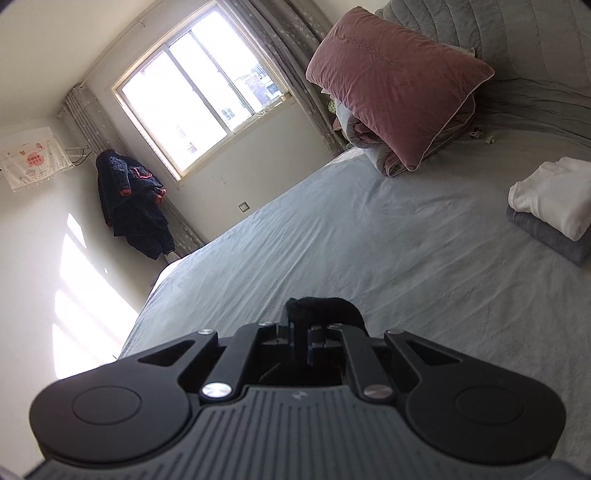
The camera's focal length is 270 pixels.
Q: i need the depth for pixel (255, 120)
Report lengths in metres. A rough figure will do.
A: 2.33 m or so.
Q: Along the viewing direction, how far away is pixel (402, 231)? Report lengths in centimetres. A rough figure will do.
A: Somewhere near 62 cm.
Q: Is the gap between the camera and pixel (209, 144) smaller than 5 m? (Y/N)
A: Y
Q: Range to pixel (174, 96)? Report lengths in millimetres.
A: Around 2248 mm.
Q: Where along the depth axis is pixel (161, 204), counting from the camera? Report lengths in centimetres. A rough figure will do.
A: Roughly 251 cm from the viewpoint.
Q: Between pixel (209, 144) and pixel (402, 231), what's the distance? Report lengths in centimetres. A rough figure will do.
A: I'd say 239 cm.
